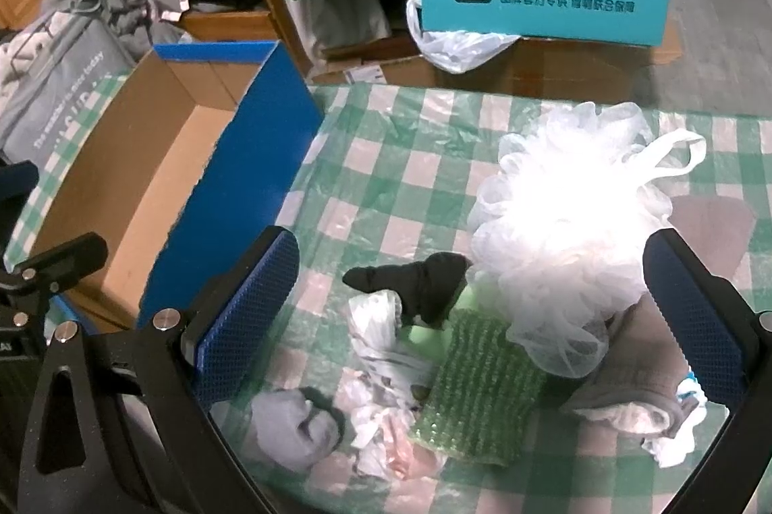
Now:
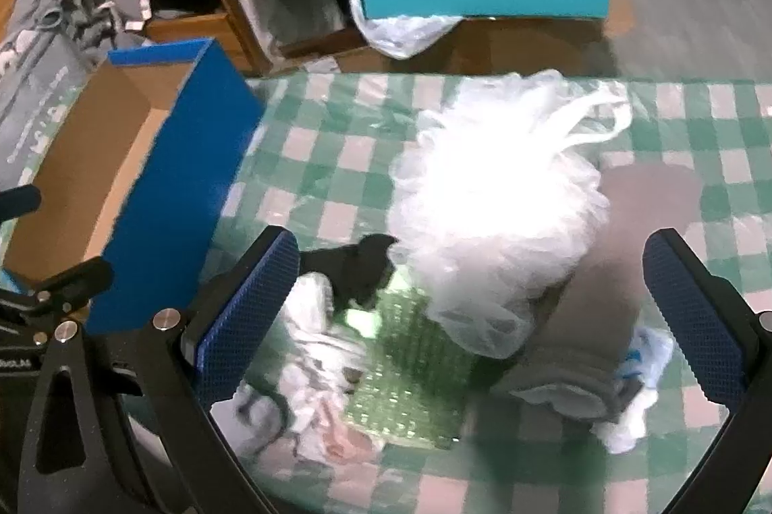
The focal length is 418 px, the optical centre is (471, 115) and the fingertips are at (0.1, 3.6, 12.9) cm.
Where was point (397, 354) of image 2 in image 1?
[469, 373]
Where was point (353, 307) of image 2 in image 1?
[417, 324]
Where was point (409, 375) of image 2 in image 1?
[479, 393]
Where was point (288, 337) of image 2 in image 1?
[351, 352]
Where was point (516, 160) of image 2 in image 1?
[604, 190]
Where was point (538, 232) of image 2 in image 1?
[620, 259]
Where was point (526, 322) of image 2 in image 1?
[604, 344]
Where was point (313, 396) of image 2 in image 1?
[378, 412]
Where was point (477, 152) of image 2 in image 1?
[566, 180]
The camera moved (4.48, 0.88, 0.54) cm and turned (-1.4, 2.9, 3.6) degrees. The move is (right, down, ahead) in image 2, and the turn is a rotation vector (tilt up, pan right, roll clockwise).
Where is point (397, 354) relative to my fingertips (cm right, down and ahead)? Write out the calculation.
Same point in image 1: (469, 373)
Lens distortion: too large to triangulate
Depth by eye ≈ 24.0 cm
Right of the camera ≈ -4.9 cm
Down from the camera ≈ 15.7 cm
Offset = (right, down, depth) - fingertips = (-4.9, 15.7, 24.0) - (0.1, 3.6, 12.9) = (-5.0, 12.1, 11.1) cm
Would closing now pinch that exact spot? no
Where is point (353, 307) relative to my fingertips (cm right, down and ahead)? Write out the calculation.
Same point in image 1: (417, 324)
Lens distortion: too large to triangulate
Depth by eye ≈ 29.1 cm
Right of the camera ≈ -9.2 cm
Down from the camera ≈ 14.9 cm
Offset = (right, down, depth) - fingertips = (-9.2, 14.9, 29.1) - (0.1, 3.6, 12.9) = (-9.3, 11.3, 16.2) cm
Would closing now pinch that exact spot? no
